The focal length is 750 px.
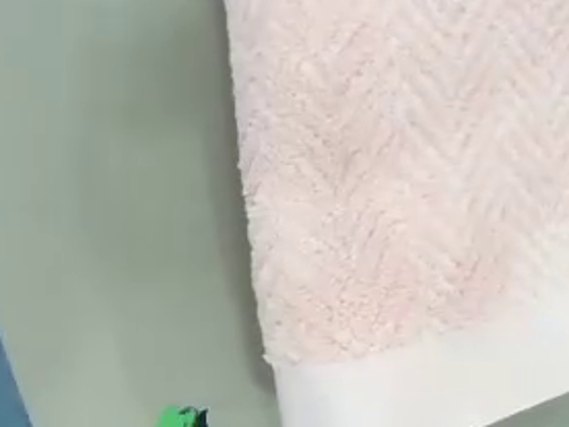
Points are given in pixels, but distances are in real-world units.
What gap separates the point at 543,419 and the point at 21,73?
30.1 centimetres

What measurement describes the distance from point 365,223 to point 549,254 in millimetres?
80

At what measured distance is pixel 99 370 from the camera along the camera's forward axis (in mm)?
309

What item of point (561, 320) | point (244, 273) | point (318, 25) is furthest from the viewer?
point (244, 273)

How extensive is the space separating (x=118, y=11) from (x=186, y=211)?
88mm

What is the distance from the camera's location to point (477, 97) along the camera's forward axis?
0.281 metres

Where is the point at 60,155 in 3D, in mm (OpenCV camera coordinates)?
(-93, -23, 300)

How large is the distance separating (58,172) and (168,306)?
0.237 ft

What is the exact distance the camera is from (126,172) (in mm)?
307

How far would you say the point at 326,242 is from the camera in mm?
275

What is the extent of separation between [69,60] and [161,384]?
0.141 m

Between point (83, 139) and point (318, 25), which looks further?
point (83, 139)

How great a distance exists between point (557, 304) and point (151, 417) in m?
0.181

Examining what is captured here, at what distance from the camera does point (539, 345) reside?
0.293m

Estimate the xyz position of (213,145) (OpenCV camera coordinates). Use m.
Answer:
(-0.030, -0.028, 0.315)

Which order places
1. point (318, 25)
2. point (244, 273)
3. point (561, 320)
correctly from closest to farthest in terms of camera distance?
point (318, 25)
point (561, 320)
point (244, 273)

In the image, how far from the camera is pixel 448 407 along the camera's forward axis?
28.5cm

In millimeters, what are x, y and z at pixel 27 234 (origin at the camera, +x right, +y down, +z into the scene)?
(-107, 8, 299)

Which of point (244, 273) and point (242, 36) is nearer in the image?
point (242, 36)

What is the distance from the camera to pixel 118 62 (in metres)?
0.303

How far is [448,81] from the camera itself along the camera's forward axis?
0.908 ft

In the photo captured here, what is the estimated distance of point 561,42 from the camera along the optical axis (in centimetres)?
28.7
